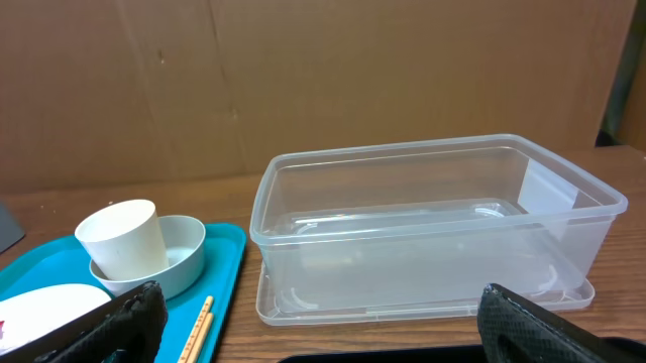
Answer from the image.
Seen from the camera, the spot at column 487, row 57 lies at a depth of 0.550m.
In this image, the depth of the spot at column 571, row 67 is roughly 0.554m.
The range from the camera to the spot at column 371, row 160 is 0.426m.
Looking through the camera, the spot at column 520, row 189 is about 0.404m away.
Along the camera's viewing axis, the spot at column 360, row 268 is 0.291m out.
